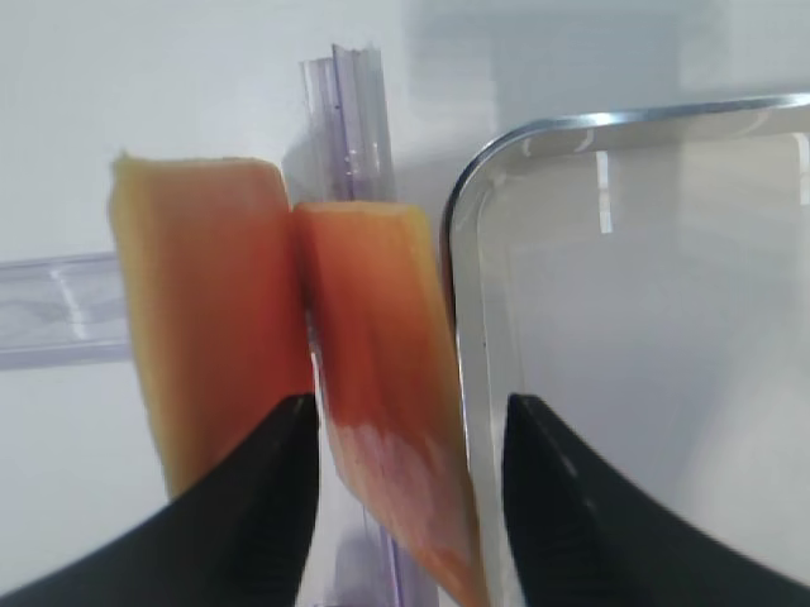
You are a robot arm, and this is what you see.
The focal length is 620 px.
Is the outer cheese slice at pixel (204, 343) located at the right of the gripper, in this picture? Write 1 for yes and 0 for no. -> 0
